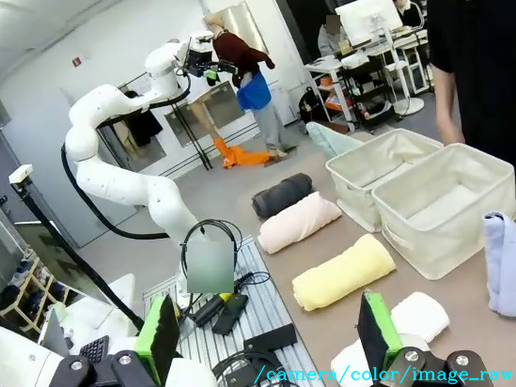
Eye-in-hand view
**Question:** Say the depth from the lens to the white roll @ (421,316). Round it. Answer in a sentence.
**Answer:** I'd say 0.5 metres.

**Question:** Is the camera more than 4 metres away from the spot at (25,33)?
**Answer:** Nope

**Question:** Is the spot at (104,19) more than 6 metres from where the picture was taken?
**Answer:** Nope

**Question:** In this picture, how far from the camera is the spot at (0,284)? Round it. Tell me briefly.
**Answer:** 2.2 metres.

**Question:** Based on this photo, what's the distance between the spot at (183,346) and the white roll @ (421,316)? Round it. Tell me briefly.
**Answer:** About 0.7 metres apart.

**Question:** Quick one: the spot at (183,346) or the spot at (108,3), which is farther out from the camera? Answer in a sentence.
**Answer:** That's the spot at (108,3).

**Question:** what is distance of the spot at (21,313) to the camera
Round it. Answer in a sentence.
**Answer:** It's 2.1 metres away.

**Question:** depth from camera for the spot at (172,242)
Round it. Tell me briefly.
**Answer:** Maybe 3.1 metres.

